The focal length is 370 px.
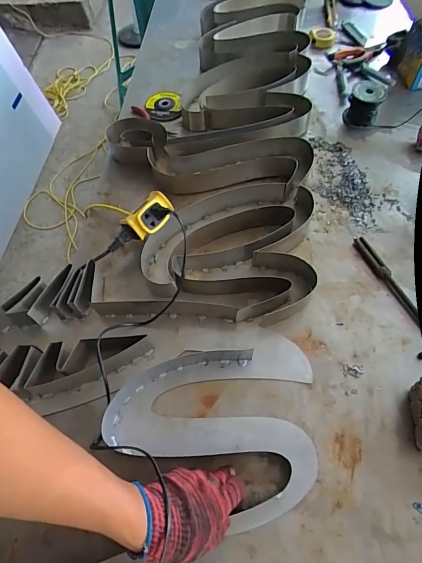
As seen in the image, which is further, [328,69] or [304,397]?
[328,69]

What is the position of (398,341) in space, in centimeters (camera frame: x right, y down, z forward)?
(29.1, 9.3, 58.1)

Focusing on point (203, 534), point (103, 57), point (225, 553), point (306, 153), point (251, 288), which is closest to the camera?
point (203, 534)

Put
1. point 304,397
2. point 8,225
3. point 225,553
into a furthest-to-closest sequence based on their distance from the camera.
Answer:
point 8,225, point 304,397, point 225,553

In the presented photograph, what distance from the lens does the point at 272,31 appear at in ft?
3.134

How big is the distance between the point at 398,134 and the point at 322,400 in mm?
604

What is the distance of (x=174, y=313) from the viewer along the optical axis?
611 mm

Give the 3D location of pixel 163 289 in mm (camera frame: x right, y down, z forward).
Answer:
(-76, 13, 596)

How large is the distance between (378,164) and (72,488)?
0.769 meters

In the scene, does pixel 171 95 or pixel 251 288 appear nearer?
pixel 251 288

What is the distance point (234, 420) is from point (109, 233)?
0.389 m

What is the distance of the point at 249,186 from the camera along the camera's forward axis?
27.78 inches

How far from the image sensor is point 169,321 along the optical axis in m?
0.613

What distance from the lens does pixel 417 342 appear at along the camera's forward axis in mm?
573

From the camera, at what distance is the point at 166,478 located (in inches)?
17.37

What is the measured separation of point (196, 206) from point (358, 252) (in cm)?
30.2

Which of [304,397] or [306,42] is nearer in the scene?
[304,397]

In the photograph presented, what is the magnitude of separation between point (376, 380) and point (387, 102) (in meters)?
0.727

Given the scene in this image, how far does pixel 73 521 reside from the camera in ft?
1.137

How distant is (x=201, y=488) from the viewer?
0.432m

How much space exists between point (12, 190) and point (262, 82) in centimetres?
137.9

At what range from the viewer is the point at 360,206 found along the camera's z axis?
2.353ft

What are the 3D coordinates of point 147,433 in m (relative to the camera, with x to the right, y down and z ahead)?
(-0.090, 0.213, 0.527)
